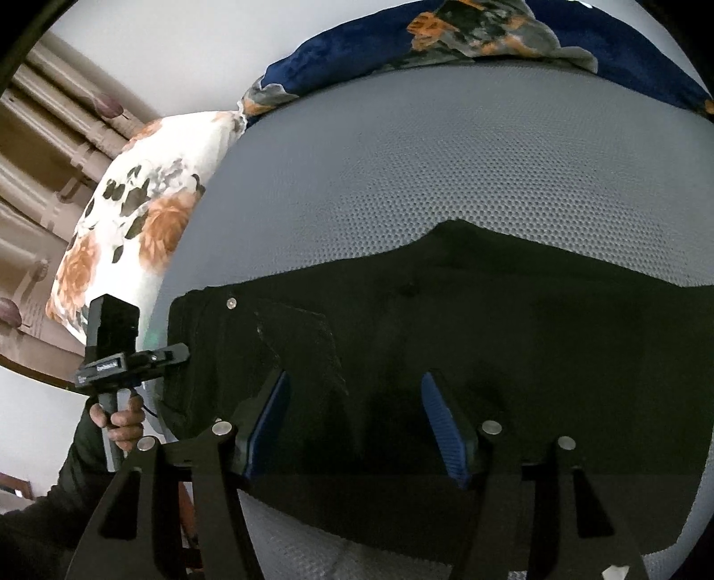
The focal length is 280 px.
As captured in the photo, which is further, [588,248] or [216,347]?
[216,347]

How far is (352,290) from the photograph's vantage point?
0.21 m

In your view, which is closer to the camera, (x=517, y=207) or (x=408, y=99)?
(x=517, y=207)

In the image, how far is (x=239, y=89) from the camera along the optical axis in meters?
0.49

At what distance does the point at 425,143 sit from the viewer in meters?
0.24

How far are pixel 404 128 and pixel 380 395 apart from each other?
279 millimetres

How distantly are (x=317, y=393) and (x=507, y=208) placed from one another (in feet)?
0.68

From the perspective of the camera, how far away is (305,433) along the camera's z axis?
186mm

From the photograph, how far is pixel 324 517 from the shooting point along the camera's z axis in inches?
6.10

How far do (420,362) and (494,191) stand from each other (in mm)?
152

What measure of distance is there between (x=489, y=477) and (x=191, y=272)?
42.7 cm

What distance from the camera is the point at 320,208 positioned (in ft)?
0.90

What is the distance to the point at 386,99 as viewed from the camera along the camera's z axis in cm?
30.3

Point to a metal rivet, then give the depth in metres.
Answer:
[231,304], 0.231 metres

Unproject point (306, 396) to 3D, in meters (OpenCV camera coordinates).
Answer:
(-0.037, 0.071, 0.199)

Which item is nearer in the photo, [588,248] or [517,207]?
[588,248]

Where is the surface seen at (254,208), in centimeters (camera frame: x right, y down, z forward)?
(-13.5, -12.6, 33.5)

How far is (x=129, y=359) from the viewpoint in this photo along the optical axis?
0.640 feet
